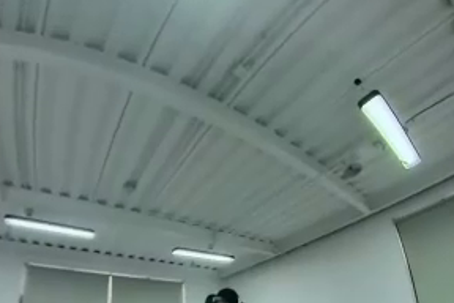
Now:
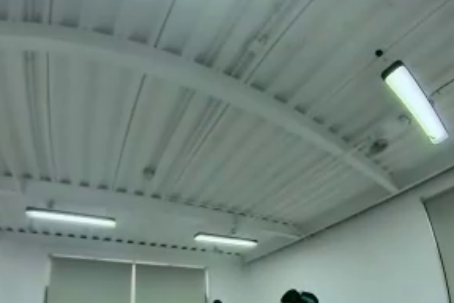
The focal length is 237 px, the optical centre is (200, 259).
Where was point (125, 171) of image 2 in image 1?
[106, 183]
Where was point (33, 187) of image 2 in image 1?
[14, 194]
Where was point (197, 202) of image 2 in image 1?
[177, 217]
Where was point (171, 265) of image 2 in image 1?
[148, 278]
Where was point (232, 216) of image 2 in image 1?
[210, 232]
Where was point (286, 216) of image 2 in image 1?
[262, 234]
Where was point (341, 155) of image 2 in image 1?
[316, 177]
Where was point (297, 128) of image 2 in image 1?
[275, 151]
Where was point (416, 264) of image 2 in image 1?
[388, 281]
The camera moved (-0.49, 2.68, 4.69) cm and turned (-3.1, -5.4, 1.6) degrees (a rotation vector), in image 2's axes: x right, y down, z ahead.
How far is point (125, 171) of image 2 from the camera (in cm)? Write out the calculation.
Match in image 1: (106, 183)
Lens distortion: too large to triangulate
Depth by eye ≈ 269.3 cm
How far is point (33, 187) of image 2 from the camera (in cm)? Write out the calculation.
Match in image 1: (14, 194)
Lens distortion: too large to triangulate
Depth by eye ≈ 259.9 cm
